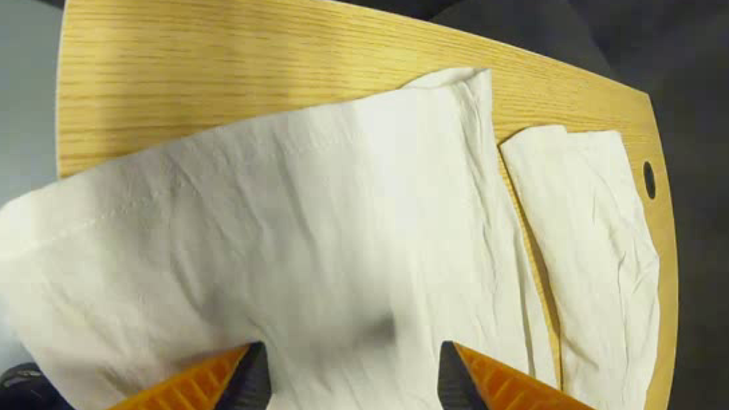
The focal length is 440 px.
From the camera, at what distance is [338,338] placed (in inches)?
6.28

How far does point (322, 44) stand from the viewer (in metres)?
0.175

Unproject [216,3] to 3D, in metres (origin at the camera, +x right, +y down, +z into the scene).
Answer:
(-0.058, -0.089, 0.143)

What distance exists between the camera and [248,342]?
0.137m

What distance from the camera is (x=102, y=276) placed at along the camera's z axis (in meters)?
0.110

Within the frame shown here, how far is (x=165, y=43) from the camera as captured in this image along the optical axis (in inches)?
5.11

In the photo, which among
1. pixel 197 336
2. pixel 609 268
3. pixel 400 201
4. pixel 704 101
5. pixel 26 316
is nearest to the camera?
pixel 26 316

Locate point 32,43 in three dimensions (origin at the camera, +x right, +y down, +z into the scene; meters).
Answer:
(-0.645, -0.340, 0.591)

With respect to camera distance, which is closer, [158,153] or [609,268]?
[158,153]

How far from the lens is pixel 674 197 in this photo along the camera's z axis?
0.592 metres

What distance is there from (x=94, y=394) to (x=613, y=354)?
386 mm

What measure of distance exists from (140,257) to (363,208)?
9.0 cm

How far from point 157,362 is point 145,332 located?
0.039 feet

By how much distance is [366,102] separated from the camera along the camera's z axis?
0.182 meters

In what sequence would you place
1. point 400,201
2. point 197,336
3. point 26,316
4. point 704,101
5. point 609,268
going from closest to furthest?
1. point 26,316
2. point 197,336
3. point 400,201
4. point 609,268
5. point 704,101

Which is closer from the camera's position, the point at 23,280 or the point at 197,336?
the point at 23,280

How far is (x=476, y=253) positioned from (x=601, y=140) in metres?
0.251

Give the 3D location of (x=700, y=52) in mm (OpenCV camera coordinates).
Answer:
(522, -249, 471)

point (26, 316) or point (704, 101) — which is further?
point (704, 101)

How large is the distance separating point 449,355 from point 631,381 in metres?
0.378

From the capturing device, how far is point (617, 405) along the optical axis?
0.334m

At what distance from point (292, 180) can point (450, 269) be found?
0.308ft

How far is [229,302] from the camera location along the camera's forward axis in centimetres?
13.6
